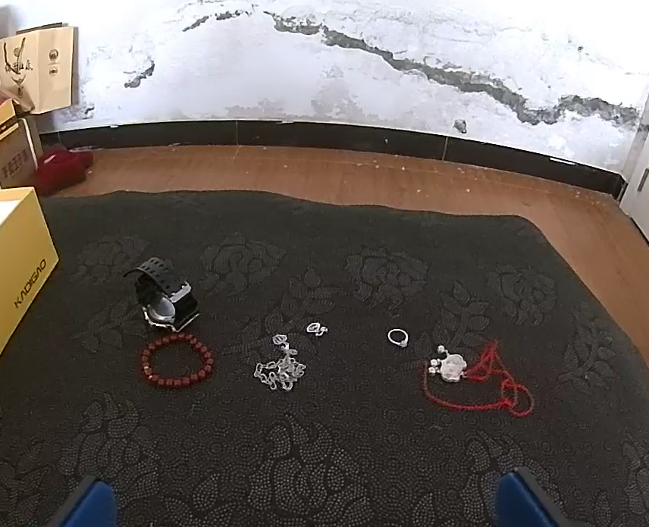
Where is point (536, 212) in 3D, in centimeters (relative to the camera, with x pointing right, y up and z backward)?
(74.8, 20.4, -153.5)

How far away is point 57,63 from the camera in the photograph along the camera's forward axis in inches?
55.94

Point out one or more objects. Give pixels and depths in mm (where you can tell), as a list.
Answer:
- ring (398, 336)
- red bead bracelet (177, 361)
- silver chain (280, 370)
- black watch (164, 296): 397 mm
- white charm (452, 368): 406 mm
- open yellow box (1, 323): 389 mm

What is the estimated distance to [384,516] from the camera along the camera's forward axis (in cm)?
29.8

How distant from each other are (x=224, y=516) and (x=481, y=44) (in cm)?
165.0

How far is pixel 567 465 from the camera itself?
0.334 meters

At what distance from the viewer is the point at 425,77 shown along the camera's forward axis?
61.75 inches

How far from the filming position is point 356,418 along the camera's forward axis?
1.197 feet

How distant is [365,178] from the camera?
63.05 inches

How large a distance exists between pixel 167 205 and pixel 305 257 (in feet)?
0.717

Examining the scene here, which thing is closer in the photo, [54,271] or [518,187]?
[54,271]

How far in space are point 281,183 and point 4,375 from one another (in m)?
1.249

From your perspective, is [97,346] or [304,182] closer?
[97,346]

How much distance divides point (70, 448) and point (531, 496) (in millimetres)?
360

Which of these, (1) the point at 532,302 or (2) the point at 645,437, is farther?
(1) the point at 532,302

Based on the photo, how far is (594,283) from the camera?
126.4 centimetres

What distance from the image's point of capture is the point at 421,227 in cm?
59.0

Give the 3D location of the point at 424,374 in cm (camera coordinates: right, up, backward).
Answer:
(9.0, -9.7, -40.2)
